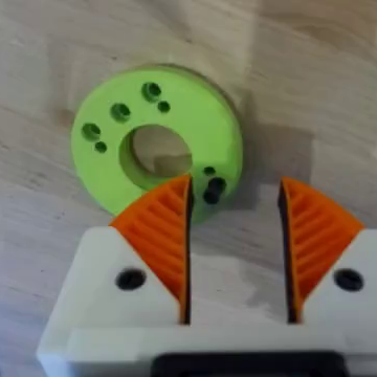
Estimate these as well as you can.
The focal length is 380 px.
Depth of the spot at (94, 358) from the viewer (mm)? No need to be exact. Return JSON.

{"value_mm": 110}

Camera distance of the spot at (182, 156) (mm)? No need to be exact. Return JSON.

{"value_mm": 224}

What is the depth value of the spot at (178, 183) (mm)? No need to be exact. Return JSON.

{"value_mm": 189}

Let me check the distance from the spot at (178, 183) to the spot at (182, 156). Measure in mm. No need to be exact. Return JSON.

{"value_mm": 38}

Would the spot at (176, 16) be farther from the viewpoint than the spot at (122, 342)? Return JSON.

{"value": true}

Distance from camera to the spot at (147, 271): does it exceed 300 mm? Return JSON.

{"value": false}

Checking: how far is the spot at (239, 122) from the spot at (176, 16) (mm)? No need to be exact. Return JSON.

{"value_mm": 64}

